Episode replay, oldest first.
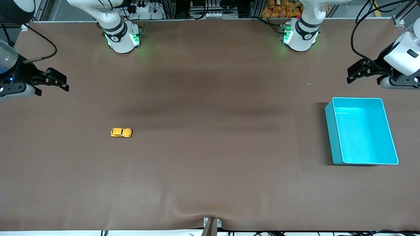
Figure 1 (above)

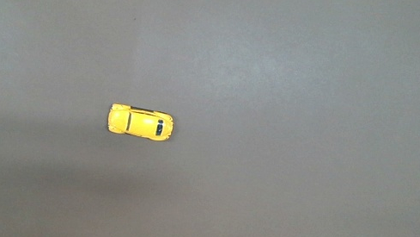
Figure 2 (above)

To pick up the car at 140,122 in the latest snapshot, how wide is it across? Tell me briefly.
Just about 0.044 metres.
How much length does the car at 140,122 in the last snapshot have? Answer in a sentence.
It's about 0.104 metres long.
